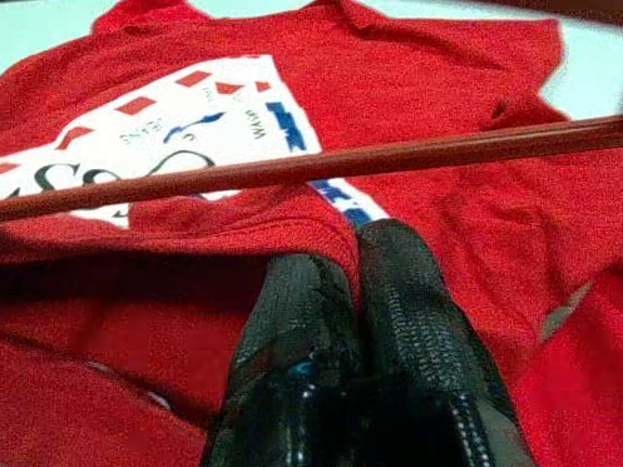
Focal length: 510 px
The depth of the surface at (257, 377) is 5.9 centimeters.
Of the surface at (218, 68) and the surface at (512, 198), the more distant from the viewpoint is the surface at (218, 68).
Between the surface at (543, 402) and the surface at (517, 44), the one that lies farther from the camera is the surface at (517, 44).
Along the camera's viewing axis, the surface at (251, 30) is 43.2 centimeters out.
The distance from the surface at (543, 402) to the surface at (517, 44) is 29.4 centimeters.
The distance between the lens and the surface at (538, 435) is 16.7 centimeters.
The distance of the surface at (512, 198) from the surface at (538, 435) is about 9.2 centimeters.
